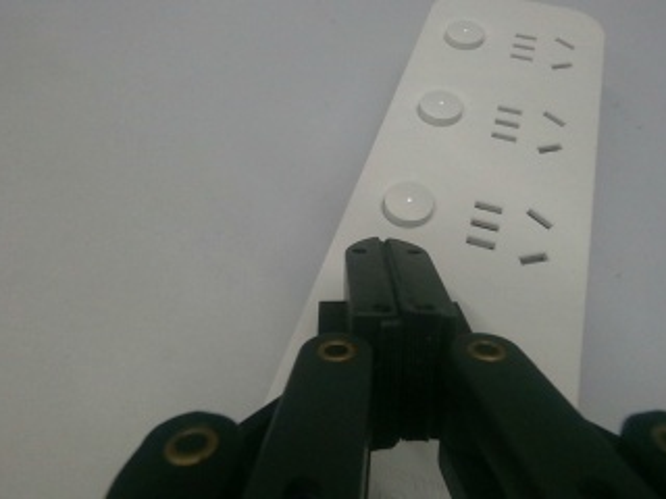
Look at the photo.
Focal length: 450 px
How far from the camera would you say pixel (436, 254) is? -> Around 0.127 m.
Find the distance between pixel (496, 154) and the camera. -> About 0.145 m.
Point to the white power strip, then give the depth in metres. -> (504, 177), 0.140 m
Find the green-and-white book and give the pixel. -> I don't see any green-and-white book in this image.
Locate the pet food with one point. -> I can't tell, because I don't see any pet food.
